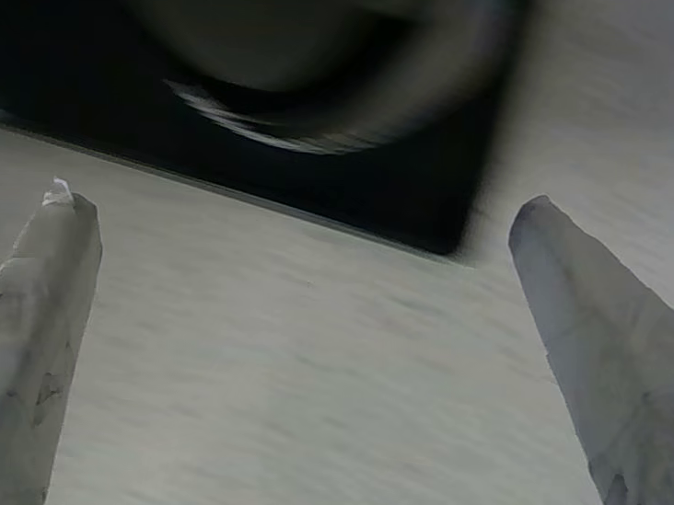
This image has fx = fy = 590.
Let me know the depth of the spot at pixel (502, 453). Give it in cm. 17.3 cm
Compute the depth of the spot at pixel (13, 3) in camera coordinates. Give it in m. 0.192 m
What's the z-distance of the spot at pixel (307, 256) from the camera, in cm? 18.0 cm
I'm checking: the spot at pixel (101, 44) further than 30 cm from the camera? no
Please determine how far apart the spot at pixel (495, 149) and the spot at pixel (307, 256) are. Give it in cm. 6.6 cm
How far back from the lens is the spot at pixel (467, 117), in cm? 18.7 cm
